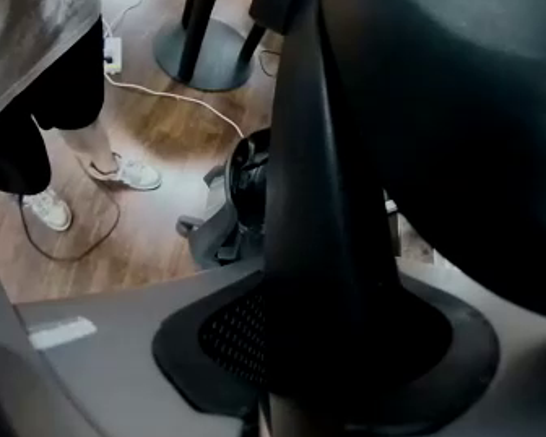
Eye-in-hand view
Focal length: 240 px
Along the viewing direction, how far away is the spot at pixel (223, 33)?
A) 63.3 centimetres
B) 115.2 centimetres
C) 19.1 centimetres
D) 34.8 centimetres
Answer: B) 115.2 centimetres
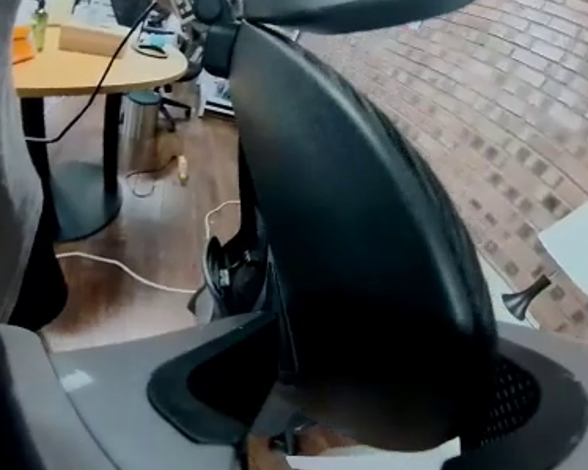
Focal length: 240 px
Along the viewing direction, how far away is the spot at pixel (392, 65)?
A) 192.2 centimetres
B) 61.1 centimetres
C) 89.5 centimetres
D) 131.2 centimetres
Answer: C) 89.5 centimetres
